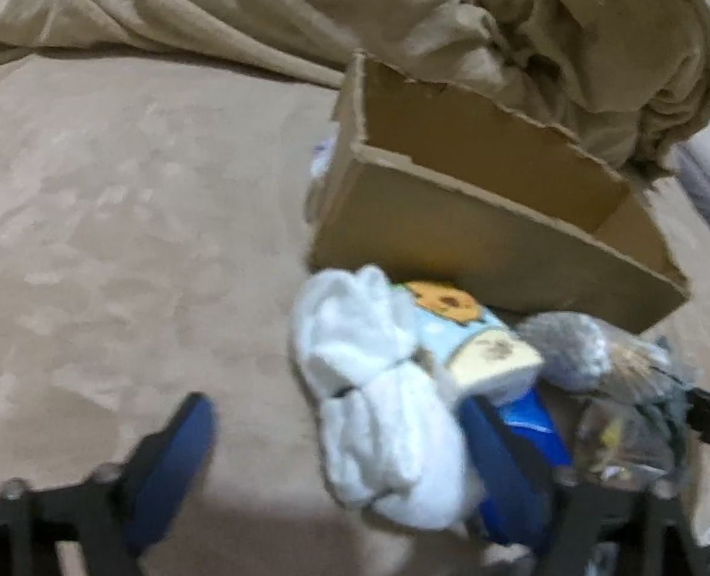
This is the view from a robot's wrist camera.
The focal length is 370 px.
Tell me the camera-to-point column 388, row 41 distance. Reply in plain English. Point column 388, row 41 has a depth from the camera of 279 millimetres.
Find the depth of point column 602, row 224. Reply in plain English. The estimated depth of point column 602, row 224 from the camera is 278 millimetres.
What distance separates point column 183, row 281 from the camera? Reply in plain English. Measured from the camera, point column 183, row 281 is 148 millimetres away.
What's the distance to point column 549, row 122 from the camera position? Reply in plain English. The distance between the lens and point column 549, row 122 is 361 millimetres.
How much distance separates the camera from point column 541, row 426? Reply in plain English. Point column 541, row 426 appears at a camera distance of 141 millimetres.
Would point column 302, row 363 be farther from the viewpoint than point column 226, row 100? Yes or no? no
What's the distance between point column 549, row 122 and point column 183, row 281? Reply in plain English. Measured in 3D, the distance from point column 549, row 122 to point column 183, row 281 is 419 millimetres.
